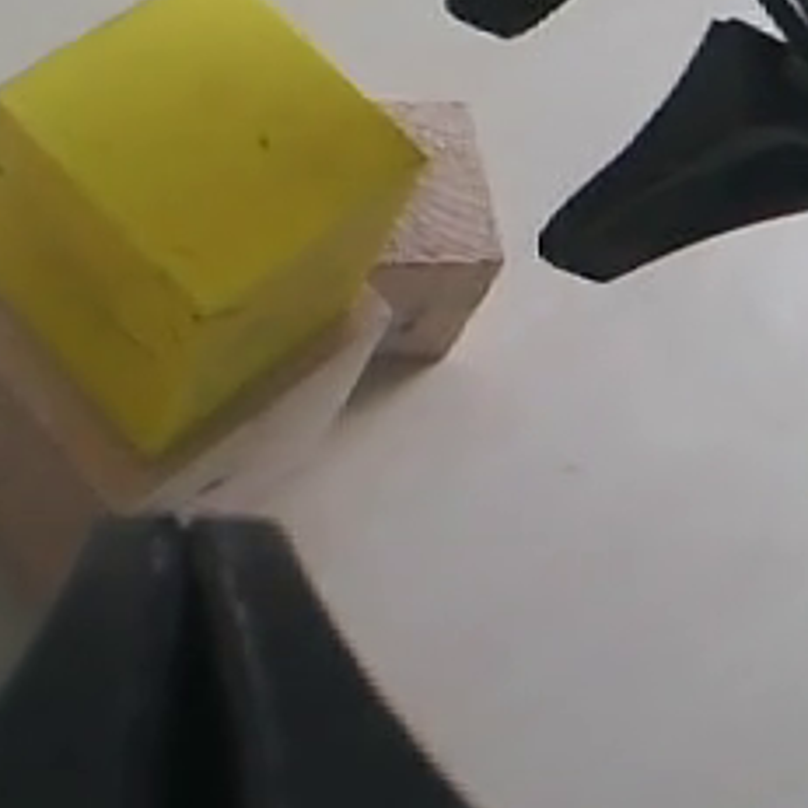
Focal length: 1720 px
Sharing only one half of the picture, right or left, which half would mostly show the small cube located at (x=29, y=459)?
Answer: left
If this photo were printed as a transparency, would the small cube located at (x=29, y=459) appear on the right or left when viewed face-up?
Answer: left
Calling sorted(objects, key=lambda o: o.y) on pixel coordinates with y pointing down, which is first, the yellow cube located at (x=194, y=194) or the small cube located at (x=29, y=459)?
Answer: the yellow cube
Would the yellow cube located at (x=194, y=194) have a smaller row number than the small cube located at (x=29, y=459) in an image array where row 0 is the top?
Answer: yes
